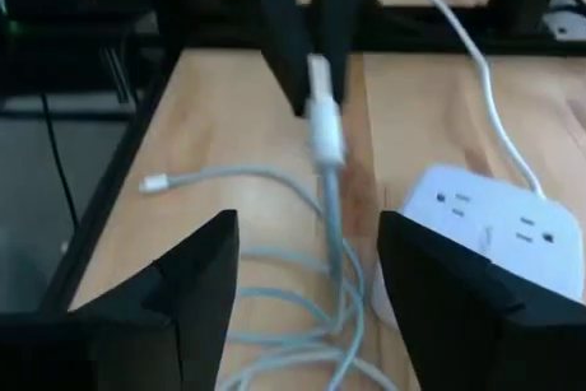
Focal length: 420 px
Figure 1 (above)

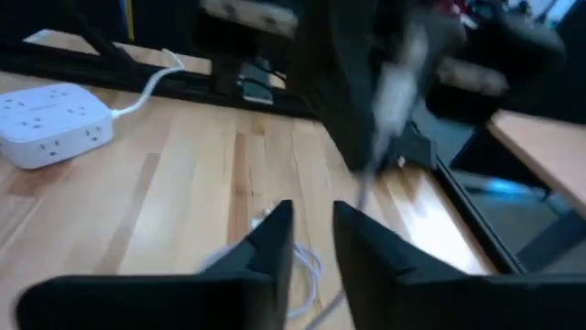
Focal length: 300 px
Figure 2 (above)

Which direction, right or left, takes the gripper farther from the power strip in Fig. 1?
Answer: Left
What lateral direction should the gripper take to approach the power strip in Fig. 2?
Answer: Left
